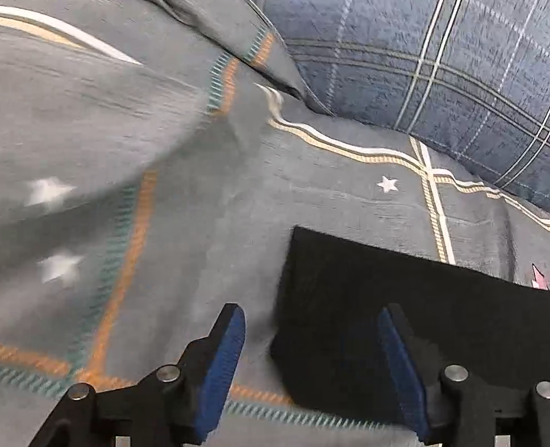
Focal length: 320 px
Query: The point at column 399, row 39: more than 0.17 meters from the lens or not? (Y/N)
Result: Y
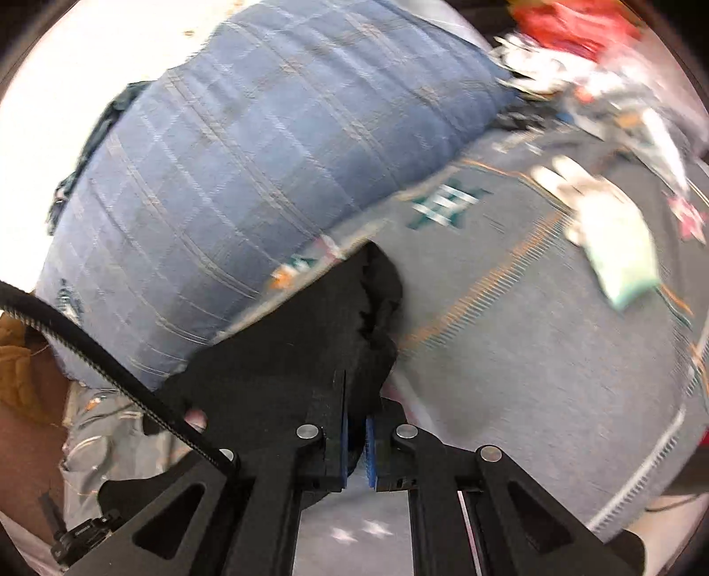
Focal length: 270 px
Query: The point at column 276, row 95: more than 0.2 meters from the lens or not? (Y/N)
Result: Y
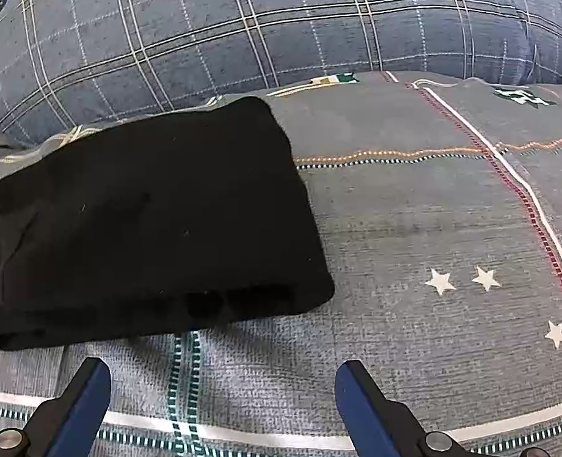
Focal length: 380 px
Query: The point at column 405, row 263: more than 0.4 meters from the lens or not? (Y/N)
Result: N
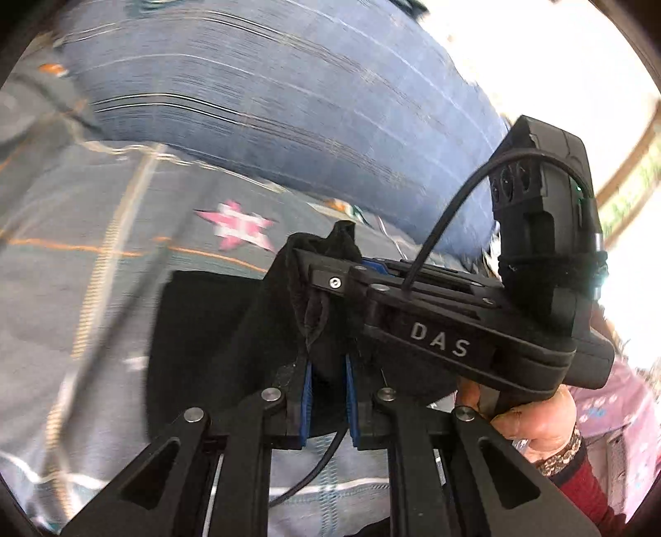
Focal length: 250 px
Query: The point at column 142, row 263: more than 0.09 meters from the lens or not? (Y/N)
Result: Y
